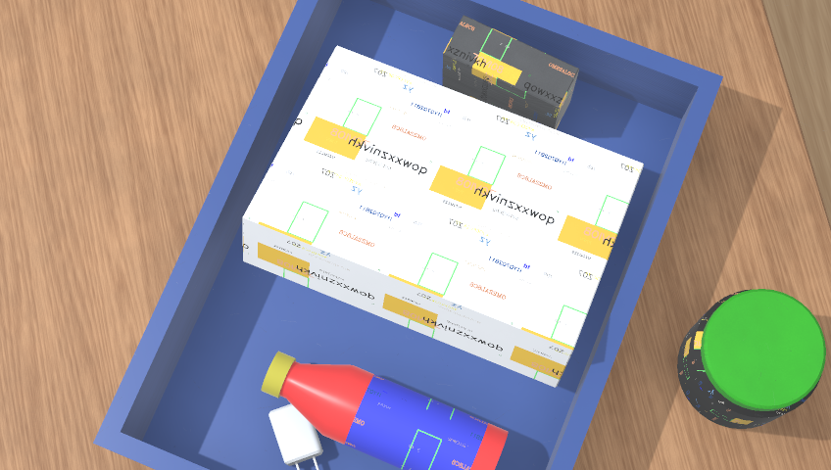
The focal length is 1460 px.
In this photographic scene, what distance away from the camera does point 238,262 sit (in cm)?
106.7

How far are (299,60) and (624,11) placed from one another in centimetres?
25.5

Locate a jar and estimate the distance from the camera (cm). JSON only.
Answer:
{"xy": [752, 358], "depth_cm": 95.3}

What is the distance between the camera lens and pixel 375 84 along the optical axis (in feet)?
3.384

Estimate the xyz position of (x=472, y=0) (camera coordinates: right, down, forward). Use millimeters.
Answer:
(41, -167, 1036)

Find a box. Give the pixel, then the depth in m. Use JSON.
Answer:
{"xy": [508, 73], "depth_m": 1.023}

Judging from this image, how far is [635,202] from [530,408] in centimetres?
17.2

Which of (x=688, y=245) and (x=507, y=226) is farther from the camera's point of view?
(x=688, y=245)

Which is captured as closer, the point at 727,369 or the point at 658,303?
the point at 727,369

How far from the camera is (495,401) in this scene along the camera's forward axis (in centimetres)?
104.0

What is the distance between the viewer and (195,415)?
1.041 m

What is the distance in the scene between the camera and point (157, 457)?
0.962m

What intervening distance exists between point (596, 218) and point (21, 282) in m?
0.422

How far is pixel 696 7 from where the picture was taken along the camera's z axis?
1.113 meters

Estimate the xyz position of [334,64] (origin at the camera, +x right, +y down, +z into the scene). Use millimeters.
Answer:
(-58, -122, 1037)

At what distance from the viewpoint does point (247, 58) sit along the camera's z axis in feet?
3.635

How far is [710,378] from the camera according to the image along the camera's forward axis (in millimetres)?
958

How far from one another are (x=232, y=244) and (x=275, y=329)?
0.235 feet
